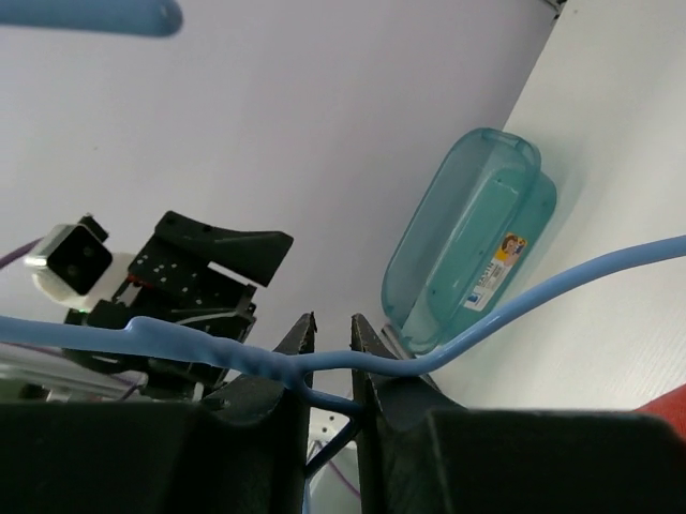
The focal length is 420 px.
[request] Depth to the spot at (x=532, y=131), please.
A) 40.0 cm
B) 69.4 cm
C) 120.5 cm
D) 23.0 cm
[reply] B
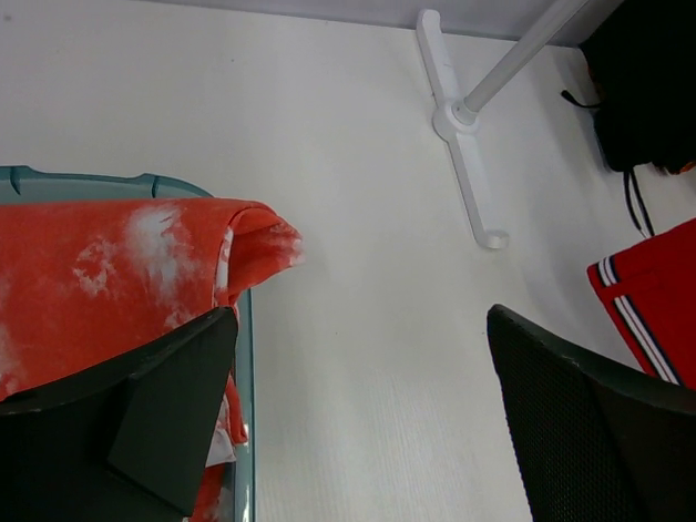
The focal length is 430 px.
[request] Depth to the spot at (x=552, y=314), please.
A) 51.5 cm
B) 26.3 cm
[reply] A
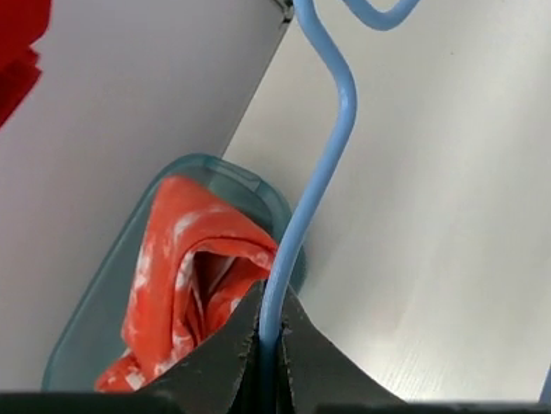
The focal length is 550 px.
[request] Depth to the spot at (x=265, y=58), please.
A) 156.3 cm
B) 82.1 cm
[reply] B
